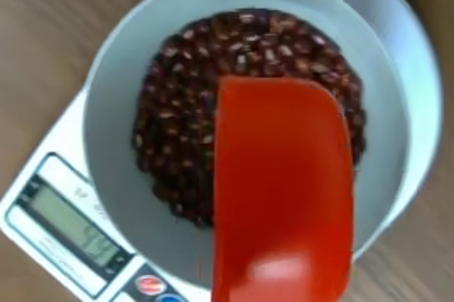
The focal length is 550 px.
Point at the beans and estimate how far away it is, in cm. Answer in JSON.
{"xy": [174, 115], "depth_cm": 23.2}
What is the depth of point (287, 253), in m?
0.097
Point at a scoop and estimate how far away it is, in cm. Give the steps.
Pixel: (277, 199)
Endpoints: (215, 264), (350, 268)
Apparent size = sqrt((350 - 215)^2 + (268 - 264)^2) = 135 px
Actual size ≈ 2.6 cm
Depth = focal length * actual size / apparent size = 550 * 2.6 / 135 = 10.6 cm
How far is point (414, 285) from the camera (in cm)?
28.3
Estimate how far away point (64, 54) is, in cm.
29.0
